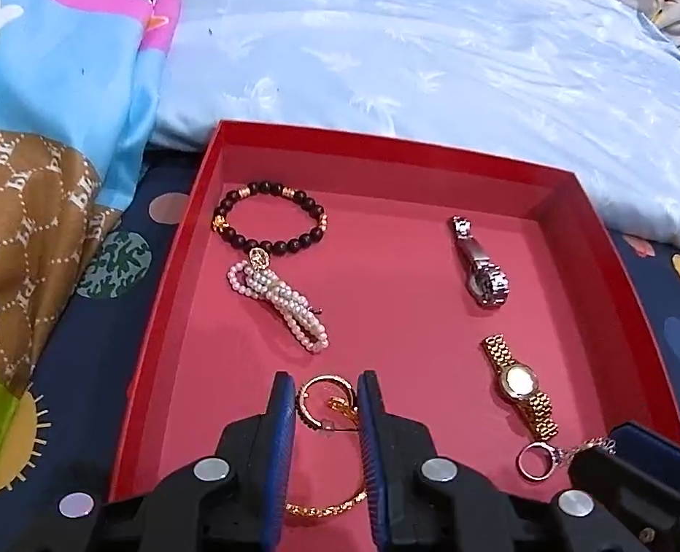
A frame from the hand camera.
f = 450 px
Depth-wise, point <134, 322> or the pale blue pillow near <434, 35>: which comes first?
point <134, 322>
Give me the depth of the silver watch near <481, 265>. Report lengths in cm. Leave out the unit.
26.0
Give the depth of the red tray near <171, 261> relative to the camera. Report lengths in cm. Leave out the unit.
18.2
